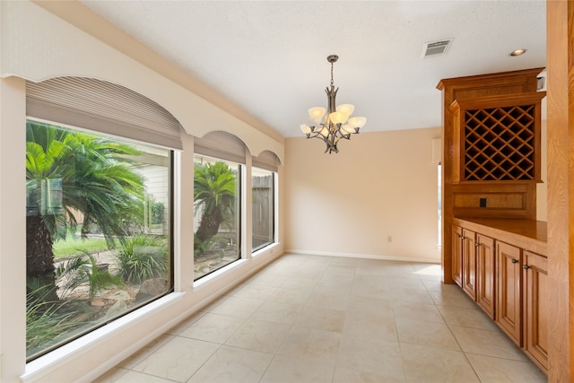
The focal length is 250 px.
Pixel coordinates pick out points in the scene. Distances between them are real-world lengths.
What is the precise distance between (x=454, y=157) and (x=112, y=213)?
3788 millimetres

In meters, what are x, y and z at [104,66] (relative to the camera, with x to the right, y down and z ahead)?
(-1.29, -0.88, 1.78)

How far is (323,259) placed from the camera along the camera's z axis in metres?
4.94

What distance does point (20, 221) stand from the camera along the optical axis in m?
1.41

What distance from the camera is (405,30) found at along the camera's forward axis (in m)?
2.03

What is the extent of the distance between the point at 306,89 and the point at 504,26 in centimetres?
188

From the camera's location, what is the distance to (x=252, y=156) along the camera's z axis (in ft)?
13.6

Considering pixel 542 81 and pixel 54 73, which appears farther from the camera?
pixel 542 81

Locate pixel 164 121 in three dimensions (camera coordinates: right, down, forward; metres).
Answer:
(-1.16, -0.66, 2.38)

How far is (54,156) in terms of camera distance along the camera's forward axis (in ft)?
5.51

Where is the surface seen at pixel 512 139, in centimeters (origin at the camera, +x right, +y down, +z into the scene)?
(255, -59, 285)

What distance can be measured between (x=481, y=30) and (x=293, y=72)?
1.64 meters

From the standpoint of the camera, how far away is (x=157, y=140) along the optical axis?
2299mm

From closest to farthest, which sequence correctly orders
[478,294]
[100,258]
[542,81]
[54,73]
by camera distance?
[54,73] → [100,258] → [478,294] → [542,81]

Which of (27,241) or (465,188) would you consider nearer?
(27,241)

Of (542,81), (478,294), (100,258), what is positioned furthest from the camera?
(542,81)

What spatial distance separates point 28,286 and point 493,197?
455 centimetres

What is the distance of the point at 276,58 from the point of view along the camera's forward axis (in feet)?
7.98

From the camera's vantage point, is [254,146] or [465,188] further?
[254,146]

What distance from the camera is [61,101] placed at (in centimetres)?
159

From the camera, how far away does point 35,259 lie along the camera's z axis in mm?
1593

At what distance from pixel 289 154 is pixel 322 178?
0.91 meters

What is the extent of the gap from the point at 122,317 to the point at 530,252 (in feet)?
10.4
